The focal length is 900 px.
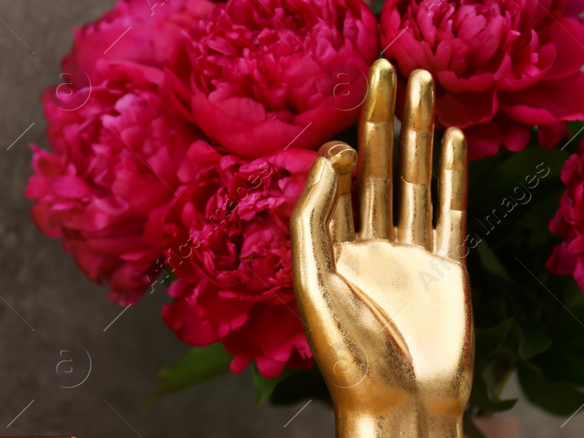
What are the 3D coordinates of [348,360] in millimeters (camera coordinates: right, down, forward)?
(30, 77, 495)

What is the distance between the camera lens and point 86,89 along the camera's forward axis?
25.4 inches

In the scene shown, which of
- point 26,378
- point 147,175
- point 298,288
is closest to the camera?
point 298,288

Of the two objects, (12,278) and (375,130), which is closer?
(375,130)

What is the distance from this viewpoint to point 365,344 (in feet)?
1.63

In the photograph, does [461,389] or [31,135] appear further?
[31,135]

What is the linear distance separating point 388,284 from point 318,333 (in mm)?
55

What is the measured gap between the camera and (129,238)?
62 centimetres

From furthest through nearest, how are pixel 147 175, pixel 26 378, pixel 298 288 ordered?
pixel 26 378 → pixel 147 175 → pixel 298 288

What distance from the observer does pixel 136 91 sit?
0.60 m

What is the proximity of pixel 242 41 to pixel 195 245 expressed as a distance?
5.0 inches

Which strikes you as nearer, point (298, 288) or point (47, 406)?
point (298, 288)

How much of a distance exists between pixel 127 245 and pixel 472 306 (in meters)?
0.23

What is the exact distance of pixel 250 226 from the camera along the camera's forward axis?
55 centimetres

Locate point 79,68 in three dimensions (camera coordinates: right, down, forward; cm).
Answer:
(-16, -11, 67)

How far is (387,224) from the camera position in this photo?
0.55m

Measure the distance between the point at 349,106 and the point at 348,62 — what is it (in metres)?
0.03

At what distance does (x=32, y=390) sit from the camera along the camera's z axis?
72 centimetres

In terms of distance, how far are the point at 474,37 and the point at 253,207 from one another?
16 cm

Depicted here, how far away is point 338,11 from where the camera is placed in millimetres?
570

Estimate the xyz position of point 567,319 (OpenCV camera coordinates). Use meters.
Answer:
(0.19, 0.07, 0.66)

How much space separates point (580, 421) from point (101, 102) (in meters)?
0.71

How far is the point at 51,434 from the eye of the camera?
734mm
